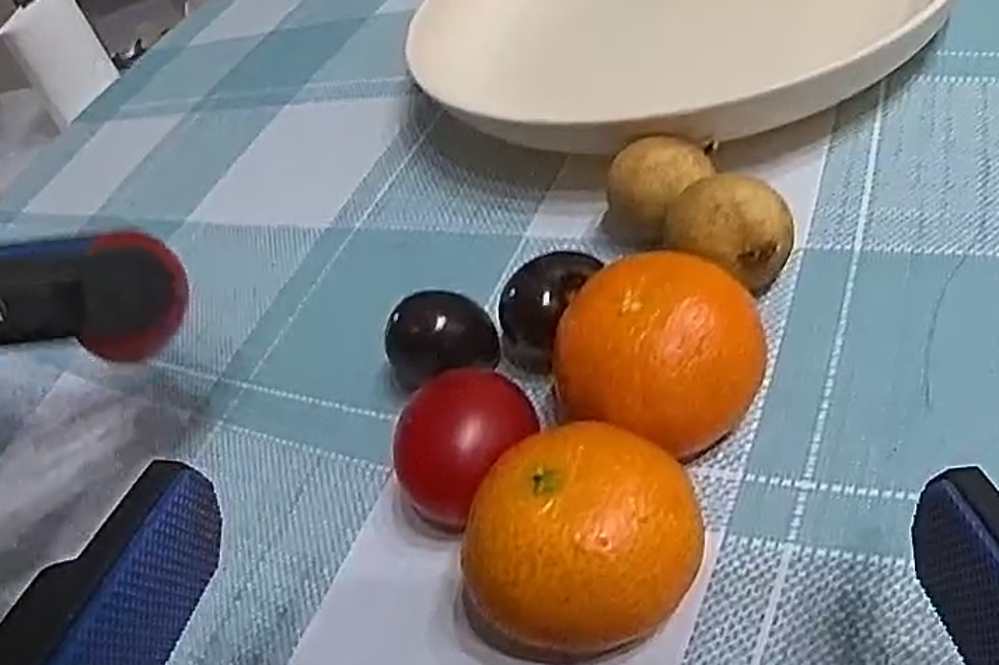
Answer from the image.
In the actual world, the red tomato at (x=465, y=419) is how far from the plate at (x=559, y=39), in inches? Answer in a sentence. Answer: The Euclidean distance from the red tomato at (x=465, y=419) to the plate at (x=559, y=39) measures 7.2 inches.
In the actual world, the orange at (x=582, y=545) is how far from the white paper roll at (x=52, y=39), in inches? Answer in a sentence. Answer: The Euclidean distance from the orange at (x=582, y=545) to the white paper roll at (x=52, y=39) measures 27.3 inches.
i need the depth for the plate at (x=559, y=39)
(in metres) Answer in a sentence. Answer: The z-distance from the camera to the plate at (x=559, y=39) is 0.306 metres.
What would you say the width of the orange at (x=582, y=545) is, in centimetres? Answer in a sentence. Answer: The breadth of the orange at (x=582, y=545) is about 4.0 centimetres.
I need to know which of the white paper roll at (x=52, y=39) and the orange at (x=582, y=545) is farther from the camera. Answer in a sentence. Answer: Of the white paper roll at (x=52, y=39) and the orange at (x=582, y=545), the one sitting further away is the white paper roll.
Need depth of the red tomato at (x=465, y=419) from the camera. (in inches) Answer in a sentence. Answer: Seen from the camera, the red tomato at (x=465, y=419) lies at a depth of 6.2 inches.
